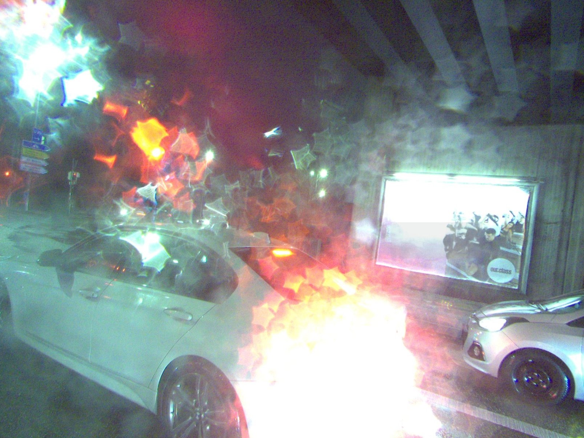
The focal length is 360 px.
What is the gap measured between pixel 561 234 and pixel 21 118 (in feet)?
94.3

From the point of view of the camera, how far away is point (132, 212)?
24720mm

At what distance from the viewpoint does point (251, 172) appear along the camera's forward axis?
30.5m

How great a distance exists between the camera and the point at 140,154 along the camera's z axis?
58158 millimetres

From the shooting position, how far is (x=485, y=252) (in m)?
9.71

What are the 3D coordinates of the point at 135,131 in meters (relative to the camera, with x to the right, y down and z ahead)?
(-27.44, -14.61, 62.08)

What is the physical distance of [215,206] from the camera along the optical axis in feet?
232

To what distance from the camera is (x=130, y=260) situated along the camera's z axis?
378 centimetres

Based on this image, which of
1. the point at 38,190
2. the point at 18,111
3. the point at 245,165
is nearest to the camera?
the point at 18,111

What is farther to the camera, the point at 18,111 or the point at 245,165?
the point at 245,165

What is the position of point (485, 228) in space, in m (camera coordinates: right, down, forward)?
(5.09, 0.25, 9.77)

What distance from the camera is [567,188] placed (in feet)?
30.0

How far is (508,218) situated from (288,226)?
9.64 m

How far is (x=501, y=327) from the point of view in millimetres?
4350

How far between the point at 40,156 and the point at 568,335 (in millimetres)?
29061

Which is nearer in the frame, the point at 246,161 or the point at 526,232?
the point at 526,232

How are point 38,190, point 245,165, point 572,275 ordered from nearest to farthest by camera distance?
point 572,275 → point 245,165 → point 38,190

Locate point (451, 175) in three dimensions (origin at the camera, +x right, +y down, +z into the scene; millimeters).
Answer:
(4159, -1081, 9684)

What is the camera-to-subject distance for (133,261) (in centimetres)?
379

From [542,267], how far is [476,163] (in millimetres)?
3020

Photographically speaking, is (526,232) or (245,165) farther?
(245,165)

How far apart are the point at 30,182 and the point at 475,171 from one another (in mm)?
52894

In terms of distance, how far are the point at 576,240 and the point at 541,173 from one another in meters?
1.74
